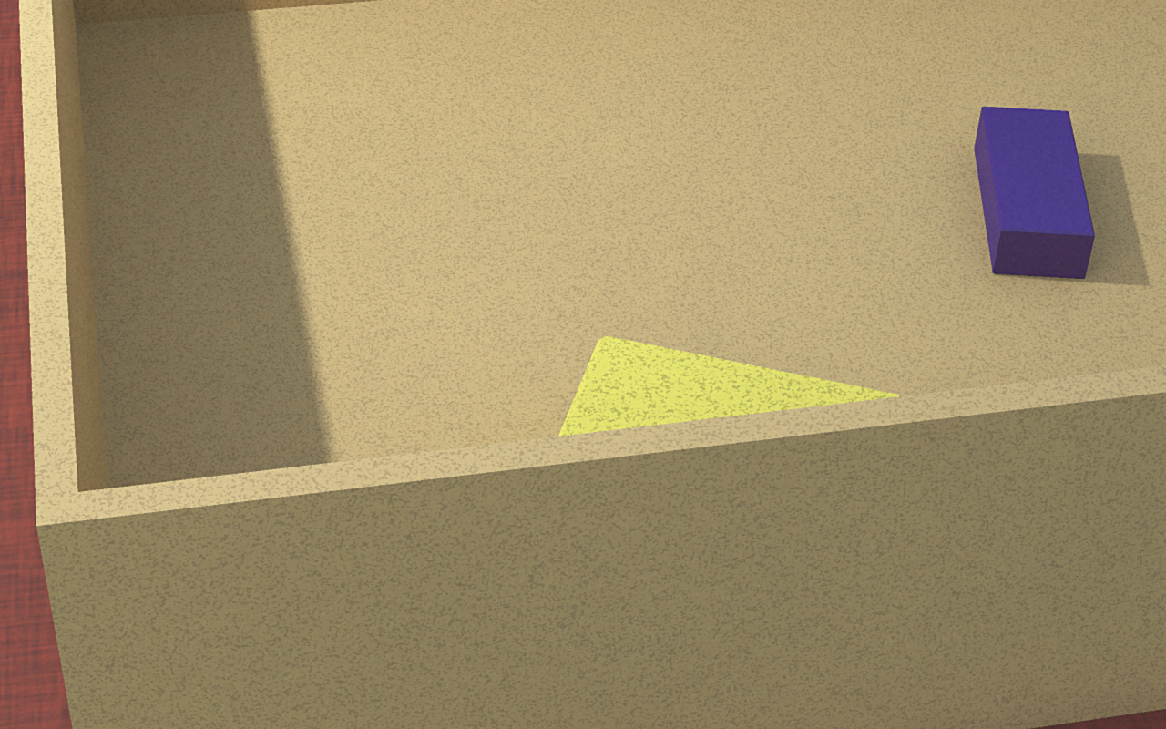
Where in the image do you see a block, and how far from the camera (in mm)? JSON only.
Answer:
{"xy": [1033, 193], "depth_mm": 749}

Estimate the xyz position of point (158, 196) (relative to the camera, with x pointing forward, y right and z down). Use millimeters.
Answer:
(764, -147, -58)

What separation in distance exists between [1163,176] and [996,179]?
0.255ft

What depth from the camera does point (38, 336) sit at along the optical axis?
0.53 m

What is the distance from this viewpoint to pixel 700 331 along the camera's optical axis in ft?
2.36

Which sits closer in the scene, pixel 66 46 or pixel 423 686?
pixel 423 686

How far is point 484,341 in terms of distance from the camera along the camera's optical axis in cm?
71.1

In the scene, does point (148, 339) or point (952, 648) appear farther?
point (148, 339)

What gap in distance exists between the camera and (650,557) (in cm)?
52.5

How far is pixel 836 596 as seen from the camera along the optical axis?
0.55 meters

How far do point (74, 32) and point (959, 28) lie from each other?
338 millimetres

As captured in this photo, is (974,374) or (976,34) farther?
(976,34)

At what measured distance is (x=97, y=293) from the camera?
2.371 ft

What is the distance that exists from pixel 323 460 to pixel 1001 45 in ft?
1.12

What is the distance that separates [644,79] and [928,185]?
0.12 meters

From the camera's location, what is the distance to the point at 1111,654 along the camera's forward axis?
587mm

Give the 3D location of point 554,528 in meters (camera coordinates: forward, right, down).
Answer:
(0.512, -0.007, 0.038)

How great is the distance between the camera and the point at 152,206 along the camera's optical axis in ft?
2.49
